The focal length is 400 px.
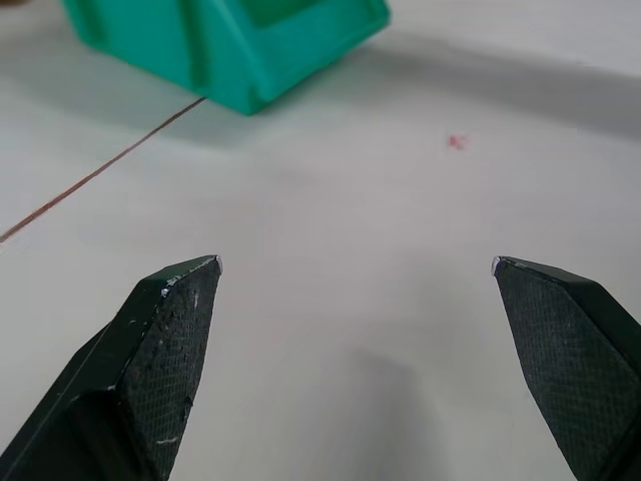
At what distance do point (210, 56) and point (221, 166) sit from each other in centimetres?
5.2

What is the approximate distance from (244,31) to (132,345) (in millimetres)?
146

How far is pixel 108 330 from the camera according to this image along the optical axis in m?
0.063

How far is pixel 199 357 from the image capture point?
8.6 cm

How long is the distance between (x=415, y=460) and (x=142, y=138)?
180 millimetres

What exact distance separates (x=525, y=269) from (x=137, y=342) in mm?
79

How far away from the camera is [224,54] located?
17.3 cm

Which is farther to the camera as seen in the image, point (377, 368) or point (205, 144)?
point (205, 144)

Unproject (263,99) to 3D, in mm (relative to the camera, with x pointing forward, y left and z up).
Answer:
(181, 26, 65)

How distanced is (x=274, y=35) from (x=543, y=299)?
0.515ft

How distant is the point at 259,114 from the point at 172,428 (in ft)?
0.576

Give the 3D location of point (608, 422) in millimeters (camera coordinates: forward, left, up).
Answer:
(62, -46, -29)

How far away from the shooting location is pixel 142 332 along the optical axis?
0.206ft

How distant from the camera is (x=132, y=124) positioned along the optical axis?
0.199 metres

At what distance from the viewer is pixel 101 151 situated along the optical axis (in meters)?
0.185

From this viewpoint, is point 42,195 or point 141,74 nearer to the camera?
point 42,195

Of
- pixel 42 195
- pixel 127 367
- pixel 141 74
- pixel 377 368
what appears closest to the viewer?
pixel 127 367

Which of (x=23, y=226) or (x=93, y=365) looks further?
(x=23, y=226)

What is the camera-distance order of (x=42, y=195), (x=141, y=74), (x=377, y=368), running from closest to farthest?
(x=377, y=368)
(x=42, y=195)
(x=141, y=74)

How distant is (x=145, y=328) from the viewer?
63 millimetres

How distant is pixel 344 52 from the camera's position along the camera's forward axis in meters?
0.213

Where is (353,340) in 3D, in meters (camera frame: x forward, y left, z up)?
(0.122, -0.010, -0.030)

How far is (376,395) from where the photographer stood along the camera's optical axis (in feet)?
0.369
